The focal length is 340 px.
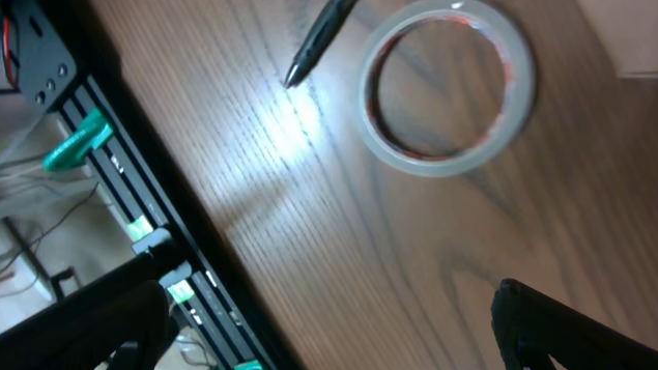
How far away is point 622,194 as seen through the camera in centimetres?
17.4

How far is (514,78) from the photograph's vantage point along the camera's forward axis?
0.17 m

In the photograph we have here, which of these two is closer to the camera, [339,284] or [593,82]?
[593,82]

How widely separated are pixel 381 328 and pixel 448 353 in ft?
0.16

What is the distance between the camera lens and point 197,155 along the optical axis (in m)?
0.26

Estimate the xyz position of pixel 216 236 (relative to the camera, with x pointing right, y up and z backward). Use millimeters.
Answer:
(-93, -43, -275)

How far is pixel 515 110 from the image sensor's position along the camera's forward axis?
0.18 meters

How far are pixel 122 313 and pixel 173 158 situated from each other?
211 millimetres

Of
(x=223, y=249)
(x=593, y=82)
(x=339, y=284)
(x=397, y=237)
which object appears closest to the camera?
(x=593, y=82)

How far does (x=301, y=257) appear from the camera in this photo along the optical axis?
0.25m

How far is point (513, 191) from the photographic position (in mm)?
191

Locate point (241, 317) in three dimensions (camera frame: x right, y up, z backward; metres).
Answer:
(-0.070, -0.107, -0.270)

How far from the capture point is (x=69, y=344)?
62 millimetres

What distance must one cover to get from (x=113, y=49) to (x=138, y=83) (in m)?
0.03

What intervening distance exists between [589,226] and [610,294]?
0.04 m

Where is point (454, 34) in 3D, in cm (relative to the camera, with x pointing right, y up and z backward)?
(6.6, 8.0, -17.7)

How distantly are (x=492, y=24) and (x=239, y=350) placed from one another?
0.30m

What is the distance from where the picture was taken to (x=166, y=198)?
0.26 metres

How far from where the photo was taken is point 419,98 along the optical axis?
7.59 inches

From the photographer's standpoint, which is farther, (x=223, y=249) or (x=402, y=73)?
(x=223, y=249)

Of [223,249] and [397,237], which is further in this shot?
[223,249]

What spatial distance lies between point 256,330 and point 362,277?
0.339 feet

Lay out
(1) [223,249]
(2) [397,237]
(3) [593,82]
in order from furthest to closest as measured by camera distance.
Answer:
(1) [223,249] → (2) [397,237] → (3) [593,82]
